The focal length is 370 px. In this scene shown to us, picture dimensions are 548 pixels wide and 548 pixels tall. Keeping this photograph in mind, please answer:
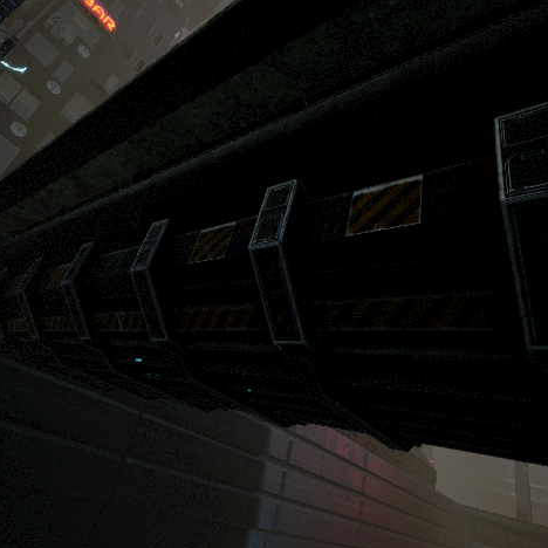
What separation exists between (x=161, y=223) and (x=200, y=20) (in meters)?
34.2

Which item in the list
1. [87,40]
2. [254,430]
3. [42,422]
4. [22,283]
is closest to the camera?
[22,283]

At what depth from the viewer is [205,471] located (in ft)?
31.2

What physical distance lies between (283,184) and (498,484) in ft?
204

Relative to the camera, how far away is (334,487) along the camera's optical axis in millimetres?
14739

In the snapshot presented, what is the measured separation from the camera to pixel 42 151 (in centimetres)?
428

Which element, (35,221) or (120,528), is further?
(120,528)

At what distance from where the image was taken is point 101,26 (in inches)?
744

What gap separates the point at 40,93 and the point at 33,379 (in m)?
15.6

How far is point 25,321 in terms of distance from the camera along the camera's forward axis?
4.95m

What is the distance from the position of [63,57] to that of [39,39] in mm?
1208

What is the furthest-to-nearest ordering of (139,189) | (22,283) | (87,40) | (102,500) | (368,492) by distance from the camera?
(87,40) → (368,492) → (102,500) → (22,283) → (139,189)

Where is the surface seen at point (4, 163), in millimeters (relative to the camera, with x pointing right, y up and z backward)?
(-11561, 4728, -14796)

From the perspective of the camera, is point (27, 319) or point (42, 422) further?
point (42, 422)

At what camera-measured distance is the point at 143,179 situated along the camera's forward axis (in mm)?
4074

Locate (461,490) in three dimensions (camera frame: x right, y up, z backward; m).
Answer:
(28.27, -32.95, -61.67)

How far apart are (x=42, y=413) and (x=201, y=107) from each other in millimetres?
6285

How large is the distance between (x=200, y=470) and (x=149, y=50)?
25007mm

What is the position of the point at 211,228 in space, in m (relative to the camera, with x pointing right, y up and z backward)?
(-0.52, 0.37, -3.00)

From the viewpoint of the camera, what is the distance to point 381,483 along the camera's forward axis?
18035 millimetres

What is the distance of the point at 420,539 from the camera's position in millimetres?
21439

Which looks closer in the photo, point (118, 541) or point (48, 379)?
point (48, 379)

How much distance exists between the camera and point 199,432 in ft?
32.0
